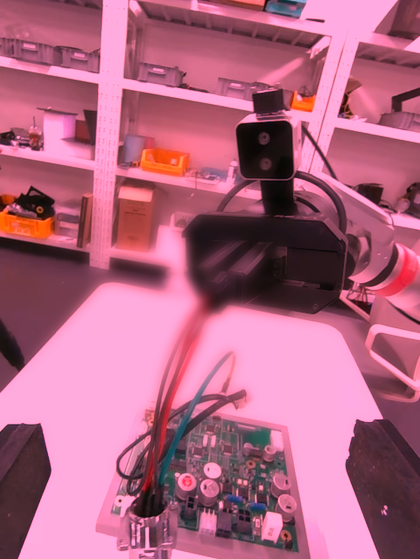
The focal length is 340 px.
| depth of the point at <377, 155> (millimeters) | 2669 |
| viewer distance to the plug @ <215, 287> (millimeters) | 184 |
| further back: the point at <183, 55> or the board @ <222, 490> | point at <183, 55> |
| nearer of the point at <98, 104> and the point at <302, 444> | point at <302, 444> |
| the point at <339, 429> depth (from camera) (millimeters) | 654 |
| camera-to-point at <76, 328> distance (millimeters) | 807 |
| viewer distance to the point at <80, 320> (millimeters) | 842 |
